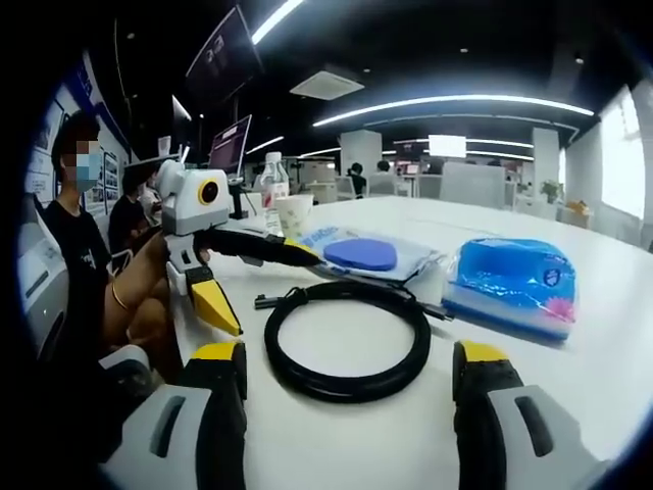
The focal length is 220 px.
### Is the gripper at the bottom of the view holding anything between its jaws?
No, its yellow-tipped jaws are open and there is nothing gripped between them.

### please estimate depth for the spot at pixel x=365, y=226
Seen from the camera, the spot at pixel x=365, y=226 lies at a depth of 16.7 in.

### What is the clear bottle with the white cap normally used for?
It is normally used for holding water or another drink.

### Check whether the spot at pixel x=231, y=159 lies at a greater depth than the spot at pixel x=359, y=327. Return a boolean.
True

### What is the depth separation between the spot at pixel x=181, y=342 and the white cup located at x=294, y=211, the farther of the two?
The white cup located at x=294, y=211 is farther from the camera than the spot at pixel x=181, y=342 by 9.2 in.

### Less than 20 in between the lens and the blue disc located at x=362, y=253? Return a boolean.
True

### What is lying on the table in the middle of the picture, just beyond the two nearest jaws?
It is a black cable coiled into a ring.

